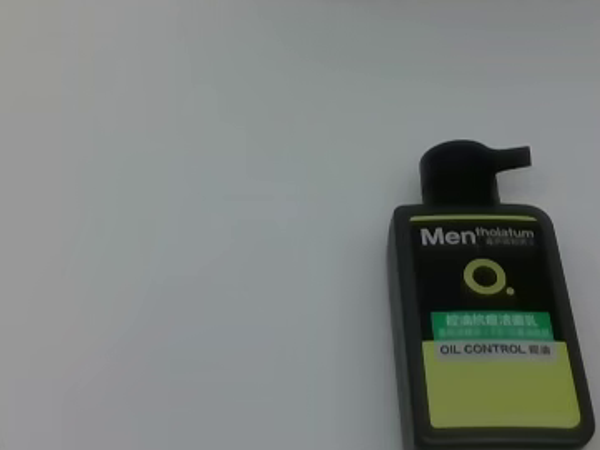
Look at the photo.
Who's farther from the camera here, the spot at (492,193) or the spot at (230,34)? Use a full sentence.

Of the spot at (492,193) and the spot at (230,34), the more remote from the camera is the spot at (230,34).

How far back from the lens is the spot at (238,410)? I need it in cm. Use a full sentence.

Along the camera's viewing axis, the spot at (238,410) is 40.3 centimetres out.

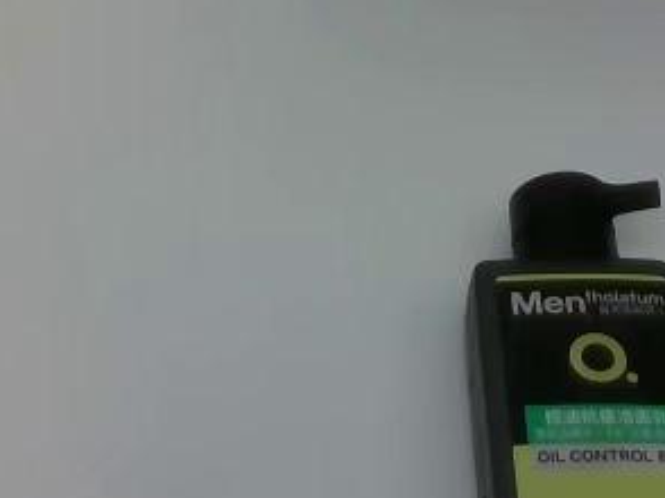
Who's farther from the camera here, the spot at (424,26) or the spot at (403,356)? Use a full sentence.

Of the spot at (424,26) and the spot at (403,356), the more remote from the camera is the spot at (424,26).

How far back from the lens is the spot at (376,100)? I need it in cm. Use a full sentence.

Along the camera's viewing axis, the spot at (376,100) is 49.3 centimetres out.

